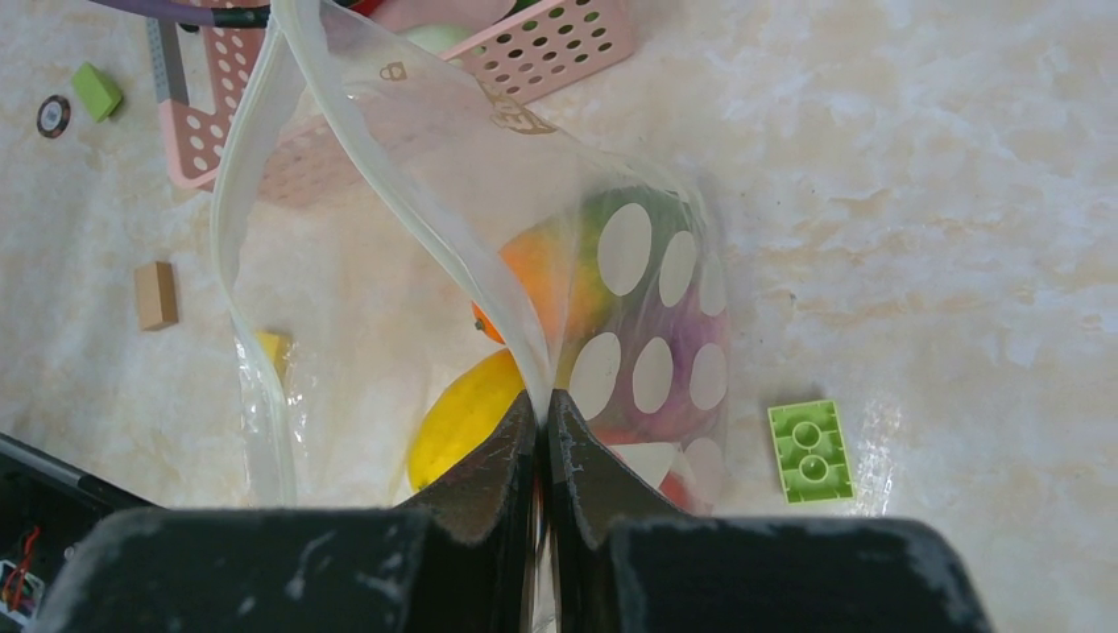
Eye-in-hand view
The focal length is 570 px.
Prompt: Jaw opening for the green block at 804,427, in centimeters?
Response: 3.0 centimeters.

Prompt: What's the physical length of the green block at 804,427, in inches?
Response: 1.8 inches.

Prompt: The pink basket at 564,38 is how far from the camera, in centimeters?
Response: 30.8 centimeters.

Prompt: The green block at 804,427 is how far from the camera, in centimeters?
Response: 28.2 centimeters.

